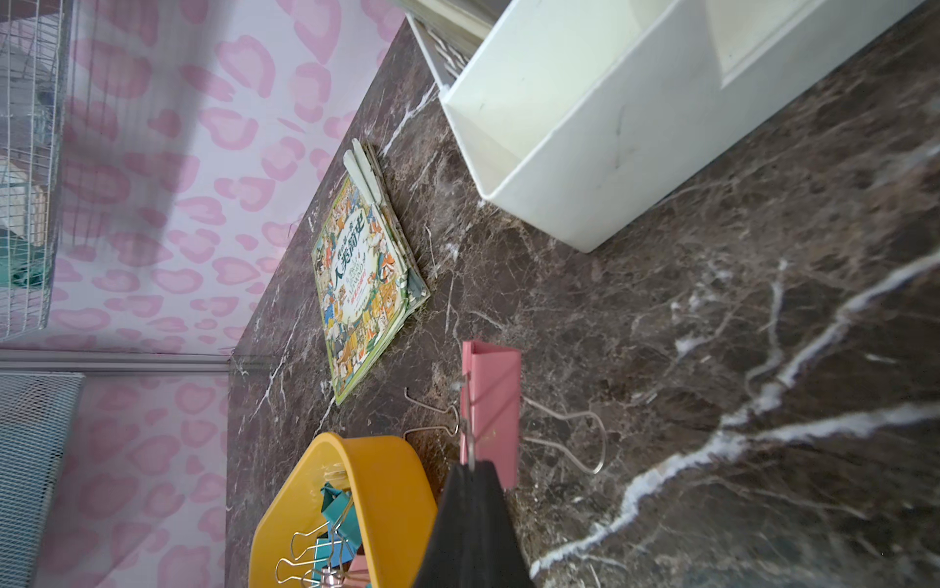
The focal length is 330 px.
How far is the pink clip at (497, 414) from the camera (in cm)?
9.3
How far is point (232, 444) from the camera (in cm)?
66.7
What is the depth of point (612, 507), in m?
0.165
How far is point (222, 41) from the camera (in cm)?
38.4
